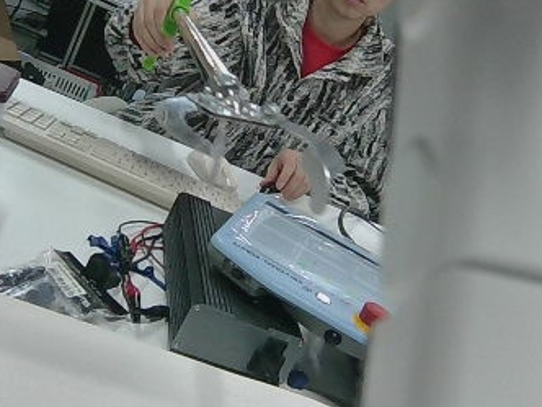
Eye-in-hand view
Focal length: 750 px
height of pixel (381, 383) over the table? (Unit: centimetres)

29.3 cm.

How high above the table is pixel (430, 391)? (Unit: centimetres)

29.7 cm.

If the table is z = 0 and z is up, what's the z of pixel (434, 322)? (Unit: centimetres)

30.3 cm.

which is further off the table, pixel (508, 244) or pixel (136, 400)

Pixel (508, 244).

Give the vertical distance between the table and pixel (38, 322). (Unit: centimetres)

0.0 cm.

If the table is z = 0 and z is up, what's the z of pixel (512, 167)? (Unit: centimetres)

32.1 cm.

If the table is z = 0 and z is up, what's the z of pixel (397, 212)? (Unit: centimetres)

30.9 cm.

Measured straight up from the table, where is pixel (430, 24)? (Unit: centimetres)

32.9 cm.

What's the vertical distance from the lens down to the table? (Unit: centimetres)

33.6 cm.

